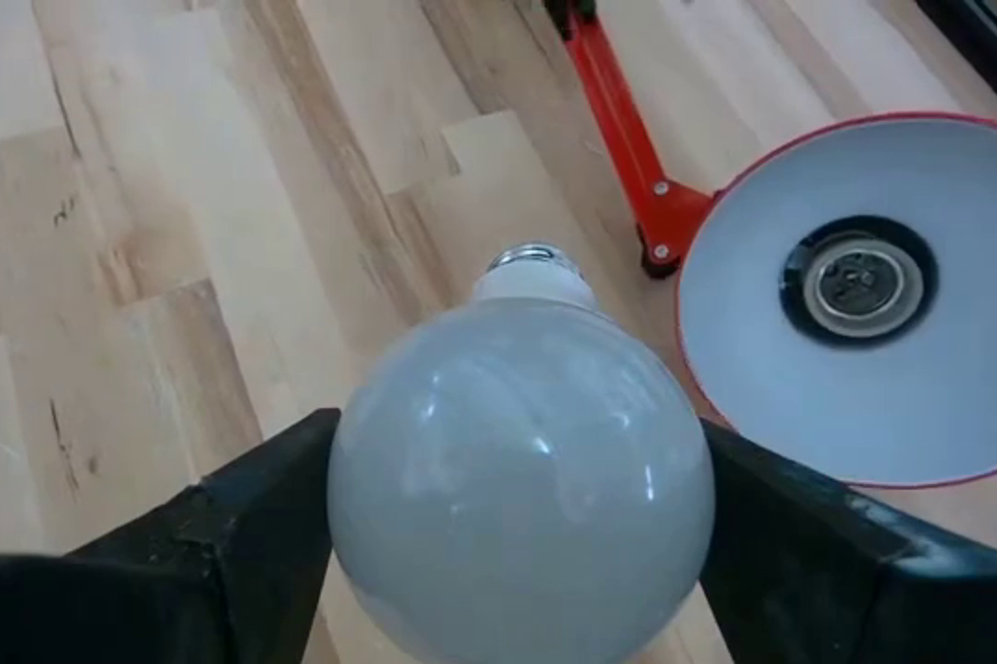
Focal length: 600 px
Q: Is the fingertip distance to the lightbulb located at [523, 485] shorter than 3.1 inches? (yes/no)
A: yes
